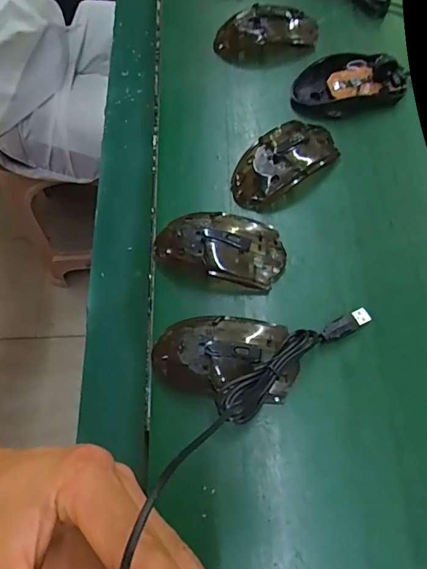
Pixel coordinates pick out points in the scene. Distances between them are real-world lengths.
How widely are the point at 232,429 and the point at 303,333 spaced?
8.8 cm

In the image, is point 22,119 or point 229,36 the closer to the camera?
point 229,36

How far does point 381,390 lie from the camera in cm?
34.4

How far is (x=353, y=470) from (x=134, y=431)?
0.157 meters

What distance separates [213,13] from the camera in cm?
52.3

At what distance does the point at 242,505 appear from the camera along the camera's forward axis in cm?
31.5

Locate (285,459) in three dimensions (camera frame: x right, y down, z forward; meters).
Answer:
(0.051, 0.124, 0.325)

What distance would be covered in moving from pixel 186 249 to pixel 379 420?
0.197 meters

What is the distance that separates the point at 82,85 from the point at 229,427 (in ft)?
2.400

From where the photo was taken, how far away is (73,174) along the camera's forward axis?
85.4cm

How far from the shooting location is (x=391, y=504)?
12.31 inches

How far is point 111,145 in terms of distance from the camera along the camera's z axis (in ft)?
1.488

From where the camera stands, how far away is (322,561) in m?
0.297

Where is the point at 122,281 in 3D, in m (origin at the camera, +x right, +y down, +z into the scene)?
(-0.077, -0.002, 0.389)

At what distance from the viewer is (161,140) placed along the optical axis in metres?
0.458

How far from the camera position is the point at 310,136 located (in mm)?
422

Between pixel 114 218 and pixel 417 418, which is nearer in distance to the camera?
pixel 417 418

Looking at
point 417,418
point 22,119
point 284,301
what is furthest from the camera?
point 22,119

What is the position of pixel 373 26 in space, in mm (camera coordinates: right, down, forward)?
(179, -288, 512)

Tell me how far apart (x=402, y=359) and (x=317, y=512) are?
0.431 ft

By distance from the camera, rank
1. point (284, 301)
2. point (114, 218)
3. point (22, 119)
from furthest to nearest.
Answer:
point (22, 119), point (114, 218), point (284, 301)

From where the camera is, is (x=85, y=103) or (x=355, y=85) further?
(x=85, y=103)

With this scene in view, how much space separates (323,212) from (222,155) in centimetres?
11.2
